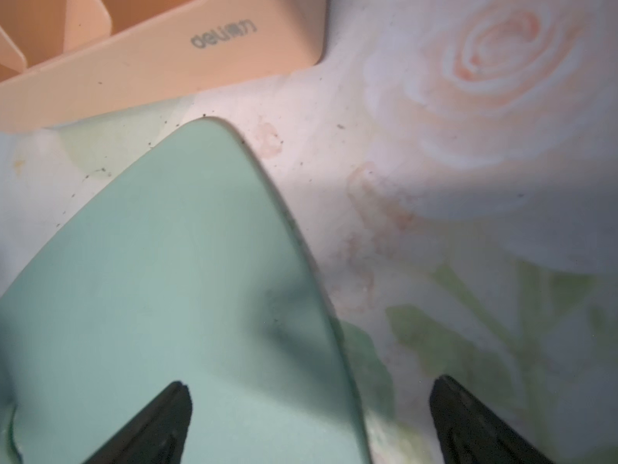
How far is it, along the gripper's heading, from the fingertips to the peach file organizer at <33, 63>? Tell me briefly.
Roughly 108 millimetres ahead of the tips.

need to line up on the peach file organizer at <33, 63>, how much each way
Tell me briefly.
152 millimetres to the left and 104 millimetres up, then it's aligned.

